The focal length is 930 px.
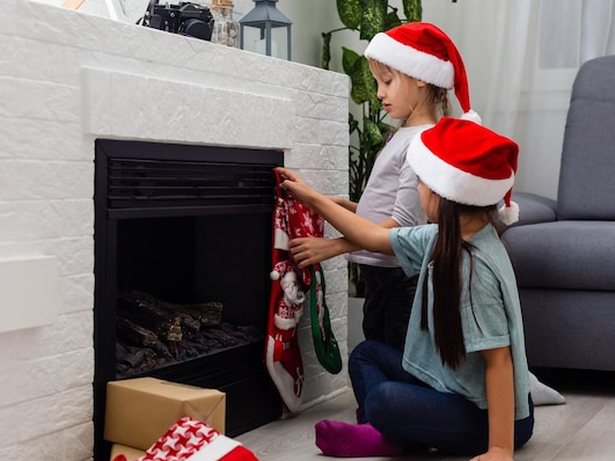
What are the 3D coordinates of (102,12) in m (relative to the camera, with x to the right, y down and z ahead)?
(-0.50, -0.53, 2.25)

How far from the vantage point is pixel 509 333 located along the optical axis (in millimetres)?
1956

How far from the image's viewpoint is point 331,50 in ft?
12.6

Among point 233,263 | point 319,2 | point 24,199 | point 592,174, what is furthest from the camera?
point 319,2

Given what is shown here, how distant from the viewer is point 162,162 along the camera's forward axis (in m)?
2.01

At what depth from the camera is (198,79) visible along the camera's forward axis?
2.10 meters

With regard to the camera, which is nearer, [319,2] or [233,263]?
[233,263]

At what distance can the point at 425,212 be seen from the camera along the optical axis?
218cm

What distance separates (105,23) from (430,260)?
839 millimetres

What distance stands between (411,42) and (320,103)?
1.19 ft

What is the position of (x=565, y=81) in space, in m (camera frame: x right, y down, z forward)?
(0.99, -0.57, 3.58)

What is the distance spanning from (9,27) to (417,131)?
1.06m

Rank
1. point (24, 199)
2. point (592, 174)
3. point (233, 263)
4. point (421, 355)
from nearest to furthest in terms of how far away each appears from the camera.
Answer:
point (24, 199) < point (421, 355) < point (233, 263) < point (592, 174)

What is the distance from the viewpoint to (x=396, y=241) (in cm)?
211

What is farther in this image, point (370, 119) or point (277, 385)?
point (370, 119)

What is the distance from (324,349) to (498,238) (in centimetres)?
62

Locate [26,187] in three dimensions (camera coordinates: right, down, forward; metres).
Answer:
(-0.51, -0.08, 1.67)

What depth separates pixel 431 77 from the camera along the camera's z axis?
2.32 metres

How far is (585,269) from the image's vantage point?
2.61 m

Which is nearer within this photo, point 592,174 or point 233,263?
point 233,263

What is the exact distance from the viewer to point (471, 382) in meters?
1.98

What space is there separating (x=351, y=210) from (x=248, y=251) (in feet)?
1.06

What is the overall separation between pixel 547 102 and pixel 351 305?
1108mm
